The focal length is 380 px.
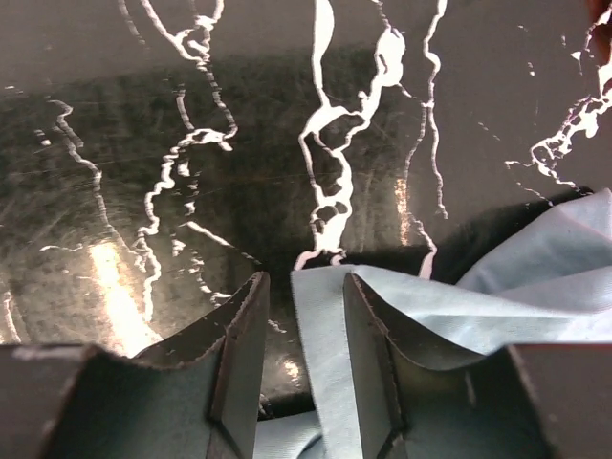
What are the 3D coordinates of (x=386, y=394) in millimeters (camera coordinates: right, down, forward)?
(14, 30, 69)

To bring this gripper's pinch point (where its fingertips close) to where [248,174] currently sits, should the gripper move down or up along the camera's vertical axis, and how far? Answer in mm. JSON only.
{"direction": "up", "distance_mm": 42}

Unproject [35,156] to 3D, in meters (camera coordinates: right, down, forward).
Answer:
(-0.094, -0.027, 0.127)

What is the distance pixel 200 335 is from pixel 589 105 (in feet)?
0.617

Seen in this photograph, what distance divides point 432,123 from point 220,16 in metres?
0.090

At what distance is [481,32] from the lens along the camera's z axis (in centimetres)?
14.9

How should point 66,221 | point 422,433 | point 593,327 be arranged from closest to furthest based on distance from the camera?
point 422,433
point 66,221
point 593,327

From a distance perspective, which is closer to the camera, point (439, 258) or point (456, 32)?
point (456, 32)

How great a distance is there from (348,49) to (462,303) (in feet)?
0.360

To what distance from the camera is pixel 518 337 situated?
16.2 centimetres

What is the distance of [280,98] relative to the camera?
139 millimetres

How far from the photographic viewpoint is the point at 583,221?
0.532ft

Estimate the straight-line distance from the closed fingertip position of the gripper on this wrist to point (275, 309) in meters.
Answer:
0.019

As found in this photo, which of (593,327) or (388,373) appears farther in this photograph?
(593,327)

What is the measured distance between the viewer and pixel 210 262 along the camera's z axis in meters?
0.147

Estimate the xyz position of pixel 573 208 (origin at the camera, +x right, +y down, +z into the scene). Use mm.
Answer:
(117, -11, 165)

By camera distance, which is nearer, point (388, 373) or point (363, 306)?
point (388, 373)

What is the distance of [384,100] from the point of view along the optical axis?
0.146 meters

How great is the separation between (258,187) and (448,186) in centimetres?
8.1

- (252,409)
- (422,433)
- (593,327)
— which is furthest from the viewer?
(593,327)

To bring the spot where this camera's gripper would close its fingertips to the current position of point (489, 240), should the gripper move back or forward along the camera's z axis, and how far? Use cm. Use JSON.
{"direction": "forward", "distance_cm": 2.1}

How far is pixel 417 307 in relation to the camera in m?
0.152

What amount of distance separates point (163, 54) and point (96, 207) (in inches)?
2.33

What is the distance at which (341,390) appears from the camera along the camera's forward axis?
0.153 m

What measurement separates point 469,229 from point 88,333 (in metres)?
0.163

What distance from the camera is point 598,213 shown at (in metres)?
0.163

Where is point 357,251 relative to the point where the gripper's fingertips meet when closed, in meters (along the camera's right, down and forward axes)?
(0.022, -0.012, 0.009)
